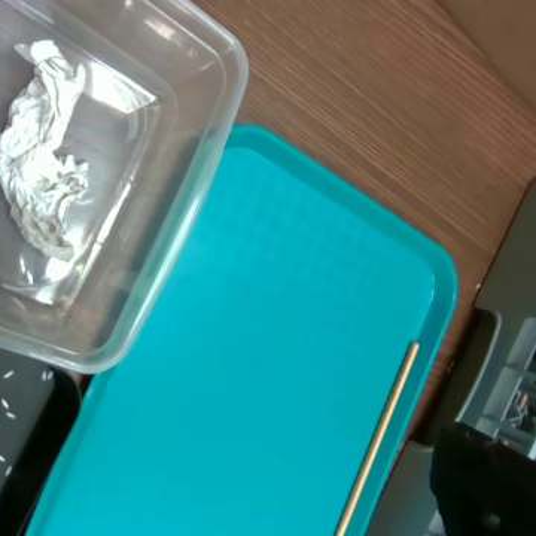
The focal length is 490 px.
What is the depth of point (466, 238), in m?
0.49
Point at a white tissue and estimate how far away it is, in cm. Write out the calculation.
Pixel: (42, 177)
Opposite edges: (41, 42), (41, 250)
Apparent size = 250 − 42 = 208 px
Physical size ≈ 11.8 cm
Distance from the camera = focal length × physical size ÷ apparent size = 490 × 11.8 ÷ 208 = 27.8 cm
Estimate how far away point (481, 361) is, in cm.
46.7
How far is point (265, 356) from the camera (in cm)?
39.6
